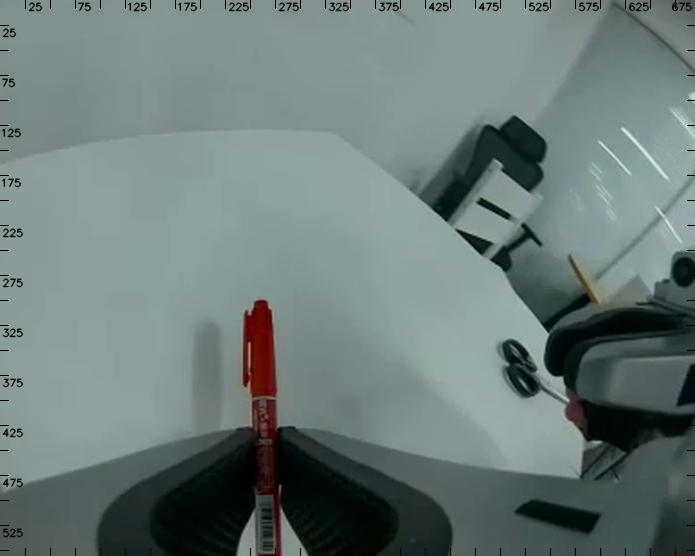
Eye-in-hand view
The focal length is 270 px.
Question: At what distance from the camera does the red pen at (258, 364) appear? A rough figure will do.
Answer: 0.12 m

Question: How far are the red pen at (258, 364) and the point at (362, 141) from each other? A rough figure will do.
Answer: 1.01 m

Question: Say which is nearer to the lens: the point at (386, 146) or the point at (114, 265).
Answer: the point at (114, 265)

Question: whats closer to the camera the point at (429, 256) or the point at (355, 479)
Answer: the point at (355, 479)

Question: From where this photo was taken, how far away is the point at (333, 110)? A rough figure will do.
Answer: 0.73 m

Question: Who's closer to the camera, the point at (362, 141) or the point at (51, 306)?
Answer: the point at (51, 306)

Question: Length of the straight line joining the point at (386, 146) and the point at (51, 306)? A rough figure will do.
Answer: 1.21 m

